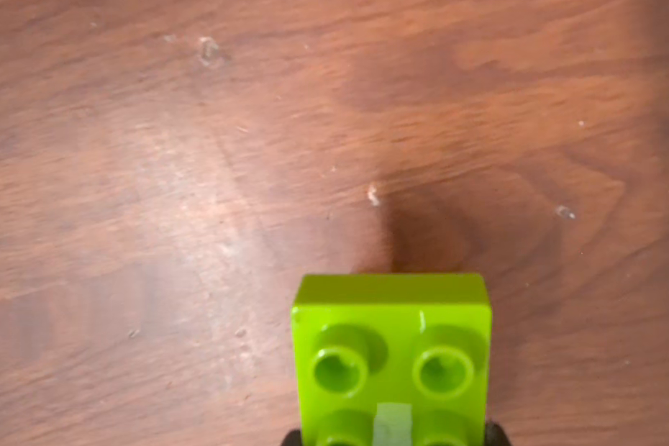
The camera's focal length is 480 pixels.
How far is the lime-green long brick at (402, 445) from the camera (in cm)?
8.3
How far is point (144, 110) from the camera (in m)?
0.102
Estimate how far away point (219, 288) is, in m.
0.114
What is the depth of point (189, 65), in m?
0.100
